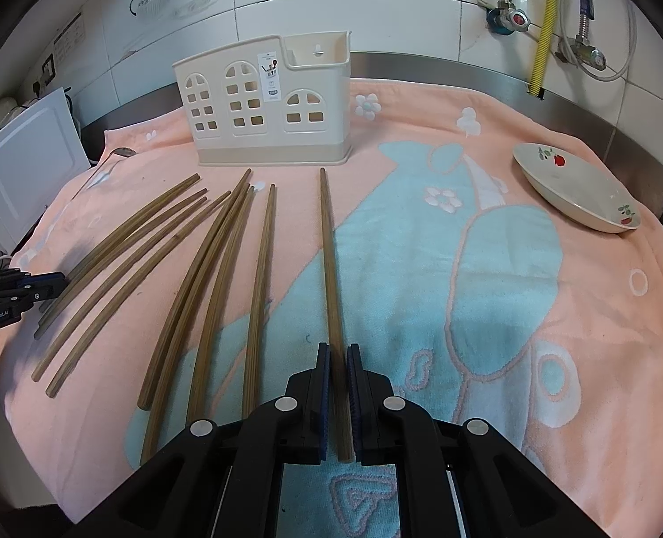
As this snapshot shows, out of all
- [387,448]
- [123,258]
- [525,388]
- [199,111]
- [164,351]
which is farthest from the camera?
[199,111]

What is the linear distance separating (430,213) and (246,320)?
15.8 cm

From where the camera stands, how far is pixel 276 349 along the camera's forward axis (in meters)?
0.132

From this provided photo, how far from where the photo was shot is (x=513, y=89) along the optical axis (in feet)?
0.845

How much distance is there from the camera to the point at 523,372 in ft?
0.360

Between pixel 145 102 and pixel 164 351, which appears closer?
pixel 164 351

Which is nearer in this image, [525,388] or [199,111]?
[525,388]

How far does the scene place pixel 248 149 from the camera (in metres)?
0.269

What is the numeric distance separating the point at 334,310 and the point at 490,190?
20.9 centimetres

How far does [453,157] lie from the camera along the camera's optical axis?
283mm

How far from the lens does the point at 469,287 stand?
14.9 cm

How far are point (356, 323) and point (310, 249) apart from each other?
6.4 centimetres

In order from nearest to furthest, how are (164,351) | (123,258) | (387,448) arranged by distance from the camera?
(387,448) → (164,351) → (123,258)

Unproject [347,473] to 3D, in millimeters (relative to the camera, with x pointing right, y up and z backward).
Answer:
(6, -84, -89)

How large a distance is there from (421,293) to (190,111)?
0.310 metres

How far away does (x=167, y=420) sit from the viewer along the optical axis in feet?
0.342

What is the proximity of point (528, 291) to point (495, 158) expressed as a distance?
22.6 centimetres

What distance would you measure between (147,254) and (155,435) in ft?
0.493

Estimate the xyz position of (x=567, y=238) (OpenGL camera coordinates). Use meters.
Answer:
(0.212, 0.031, -0.176)

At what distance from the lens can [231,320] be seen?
14.5 cm

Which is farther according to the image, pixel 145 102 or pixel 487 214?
pixel 145 102

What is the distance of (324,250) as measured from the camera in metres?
0.176

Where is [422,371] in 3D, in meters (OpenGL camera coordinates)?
(0.044, -0.049, -0.119)
